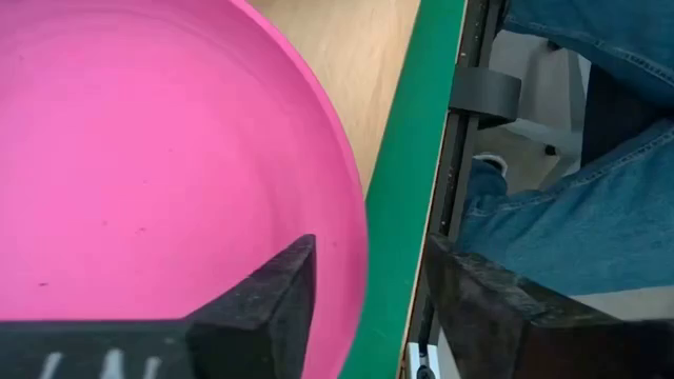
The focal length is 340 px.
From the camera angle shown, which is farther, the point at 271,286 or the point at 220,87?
the point at 220,87

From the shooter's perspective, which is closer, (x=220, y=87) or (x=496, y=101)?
(x=220, y=87)

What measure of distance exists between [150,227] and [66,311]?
0.154 feet

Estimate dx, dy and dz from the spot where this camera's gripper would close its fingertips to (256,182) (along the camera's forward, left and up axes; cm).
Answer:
(2.9, 4.4, 2.3)

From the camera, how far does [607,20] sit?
436 millimetres

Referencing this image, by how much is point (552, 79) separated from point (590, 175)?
771mm

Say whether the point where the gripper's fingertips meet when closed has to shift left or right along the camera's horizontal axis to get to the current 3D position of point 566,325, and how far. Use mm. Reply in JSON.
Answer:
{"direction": "right", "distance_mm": 23}

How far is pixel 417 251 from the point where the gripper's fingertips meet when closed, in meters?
0.086

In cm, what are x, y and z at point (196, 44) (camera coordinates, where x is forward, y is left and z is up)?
(12.9, 5.5, 5.7)

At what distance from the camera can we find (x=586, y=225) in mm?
417

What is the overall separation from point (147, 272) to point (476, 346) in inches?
4.93

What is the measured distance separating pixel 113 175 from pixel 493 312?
0.143 meters

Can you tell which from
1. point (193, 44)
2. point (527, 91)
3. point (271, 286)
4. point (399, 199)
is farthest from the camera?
point (527, 91)

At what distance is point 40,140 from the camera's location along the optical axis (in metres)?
0.132

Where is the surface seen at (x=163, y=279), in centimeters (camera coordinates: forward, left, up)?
(13.8, 7.2, -3.5)

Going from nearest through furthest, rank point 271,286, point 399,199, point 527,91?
1. point 271,286
2. point 399,199
3. point 527,91

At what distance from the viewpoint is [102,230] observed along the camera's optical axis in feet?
0.445

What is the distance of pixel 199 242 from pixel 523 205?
0.430m

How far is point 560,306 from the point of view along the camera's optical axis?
0.061 m

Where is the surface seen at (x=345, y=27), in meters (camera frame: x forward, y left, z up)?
(0.145, -0.003, 0.070)

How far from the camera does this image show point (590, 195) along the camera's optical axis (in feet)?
1.404

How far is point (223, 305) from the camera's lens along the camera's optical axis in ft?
0.202

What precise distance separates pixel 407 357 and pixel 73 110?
0.645 ft

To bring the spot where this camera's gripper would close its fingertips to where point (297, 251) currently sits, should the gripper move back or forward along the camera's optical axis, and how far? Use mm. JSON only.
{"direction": "back", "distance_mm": 20}

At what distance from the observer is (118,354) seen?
36 mm

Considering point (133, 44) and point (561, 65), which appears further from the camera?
point (561, 65)

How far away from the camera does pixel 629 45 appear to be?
1.456 ft
